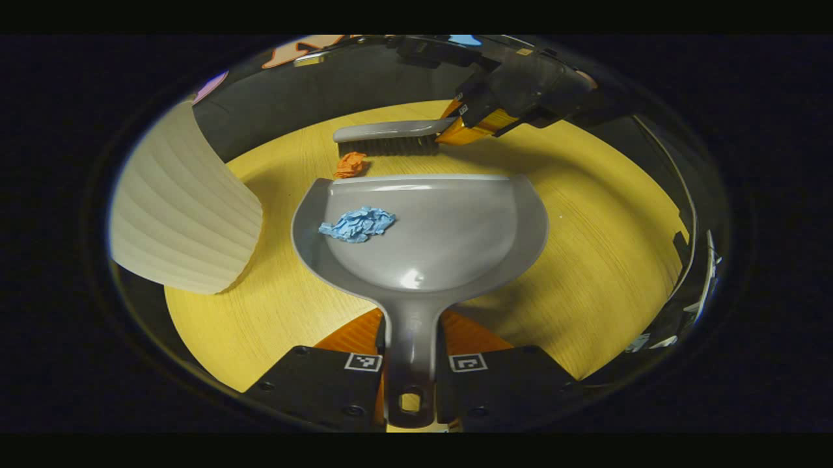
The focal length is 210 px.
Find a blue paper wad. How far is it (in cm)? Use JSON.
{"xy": [356, 224], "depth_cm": 18.3}
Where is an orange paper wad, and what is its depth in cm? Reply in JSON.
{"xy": [350, 164], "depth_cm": 22.9}
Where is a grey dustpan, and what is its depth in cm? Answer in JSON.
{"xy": [429, 240], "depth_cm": 18.3}
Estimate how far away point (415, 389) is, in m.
0.08
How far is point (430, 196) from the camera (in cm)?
20.7
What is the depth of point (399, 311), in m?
0.12
